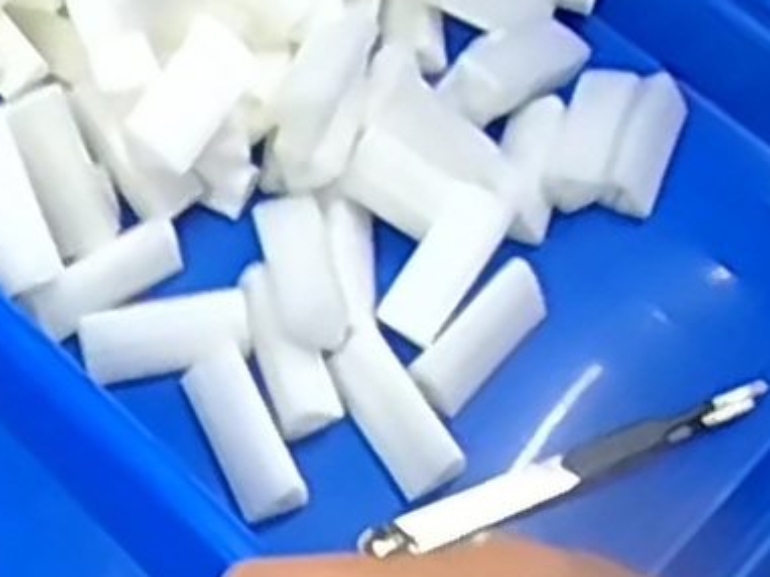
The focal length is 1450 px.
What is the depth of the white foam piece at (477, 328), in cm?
41.0
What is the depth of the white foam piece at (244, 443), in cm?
38.6
